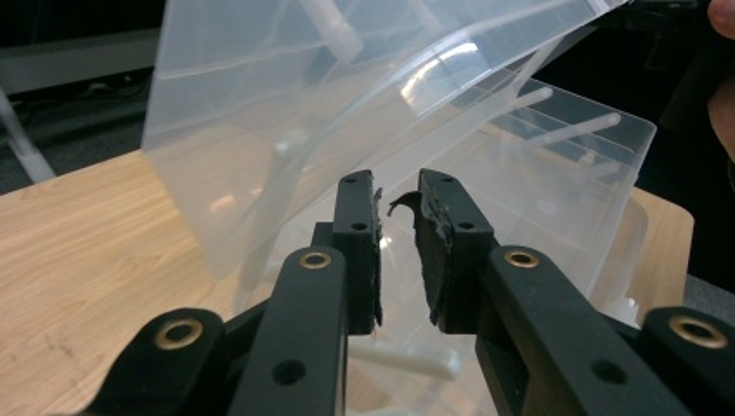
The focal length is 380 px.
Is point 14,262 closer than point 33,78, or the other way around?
point 14,262

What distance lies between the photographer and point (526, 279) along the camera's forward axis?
70 millimetres

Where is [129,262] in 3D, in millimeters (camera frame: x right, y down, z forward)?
(-221, 50, 346)

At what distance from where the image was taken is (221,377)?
0.061 m

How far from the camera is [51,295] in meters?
0.311

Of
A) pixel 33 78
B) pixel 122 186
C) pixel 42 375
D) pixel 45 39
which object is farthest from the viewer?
pixel 45 39

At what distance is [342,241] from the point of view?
8.3cm

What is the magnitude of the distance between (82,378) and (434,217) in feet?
0.995

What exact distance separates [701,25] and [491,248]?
294 millimetres

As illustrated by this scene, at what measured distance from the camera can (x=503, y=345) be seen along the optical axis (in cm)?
7.8

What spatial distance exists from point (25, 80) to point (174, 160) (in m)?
1.643

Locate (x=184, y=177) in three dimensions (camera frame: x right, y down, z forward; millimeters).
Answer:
(-92, -15, 189)

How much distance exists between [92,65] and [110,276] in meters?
1.557

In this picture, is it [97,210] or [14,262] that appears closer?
[14,262]

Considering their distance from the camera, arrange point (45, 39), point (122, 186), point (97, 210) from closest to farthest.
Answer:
point (97, 210), point (122, 186), point (45, 39)

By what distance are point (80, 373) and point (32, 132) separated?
5.868ft

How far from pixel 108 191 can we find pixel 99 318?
0.555 ft

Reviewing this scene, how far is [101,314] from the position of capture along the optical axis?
0.304 meters

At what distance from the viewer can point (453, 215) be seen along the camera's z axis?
0.087m

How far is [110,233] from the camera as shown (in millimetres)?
368

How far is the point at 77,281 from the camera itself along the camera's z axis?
324mm

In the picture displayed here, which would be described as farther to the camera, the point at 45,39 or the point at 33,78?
the point at 45,39

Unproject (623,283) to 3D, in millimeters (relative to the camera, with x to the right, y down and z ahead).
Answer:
(183, 54, 267)
